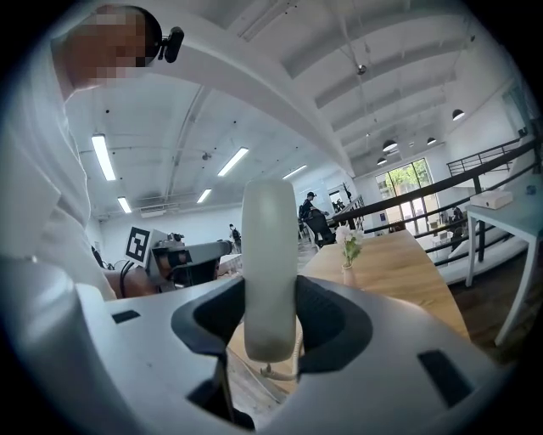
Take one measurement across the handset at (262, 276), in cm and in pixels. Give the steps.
Real size ≈ 4.2 cm
Opposite edges: (243, 276), (296, 276)
Apparent size = 296 − 243 = 53 px
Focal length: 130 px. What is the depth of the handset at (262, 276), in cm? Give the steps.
Distance from the camera = focal length × real size ÷ apparent size = 130 × 4.2 ÷ 53 = 10.3 cm
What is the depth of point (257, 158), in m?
4.51
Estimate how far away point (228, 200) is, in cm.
637.1
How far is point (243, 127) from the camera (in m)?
2.84
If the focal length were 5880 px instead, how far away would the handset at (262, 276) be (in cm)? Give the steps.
Distance from the camera = focal length × real size ÷ apparent size = 5880 × 4.2 ÷ 53 = 466.0 cm
